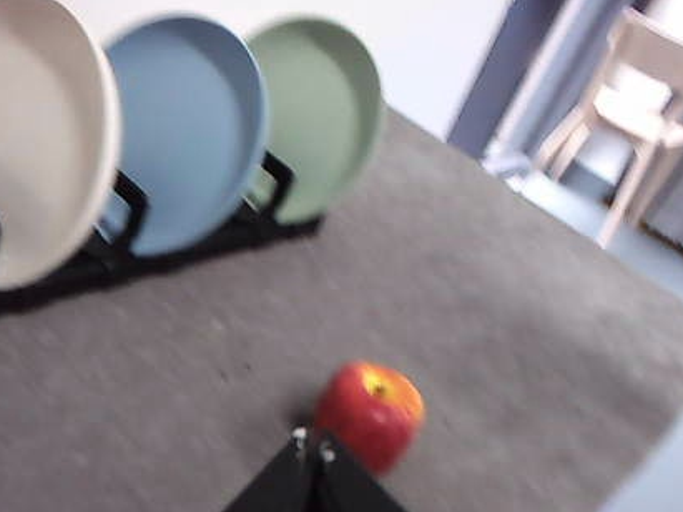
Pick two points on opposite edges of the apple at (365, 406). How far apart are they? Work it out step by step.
True size ≈ 6.8 cm
Edges: (330, 378), (411, 442)
Apparent size = √((411 - 330)² + (442 - 378)²) = 103 px
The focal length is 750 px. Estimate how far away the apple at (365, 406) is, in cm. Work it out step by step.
Distance from the camera = focal length · true size / apparent size = 750 · 6.8 / 103 = 49.5 cm
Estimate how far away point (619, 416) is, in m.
0.696
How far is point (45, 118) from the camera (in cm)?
53.1
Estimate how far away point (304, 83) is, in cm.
72.3
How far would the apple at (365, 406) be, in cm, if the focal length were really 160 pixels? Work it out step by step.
Distance from the camera = focal length · true size / apparent size = 160 · 6.8 / 103 = 10.6 cm
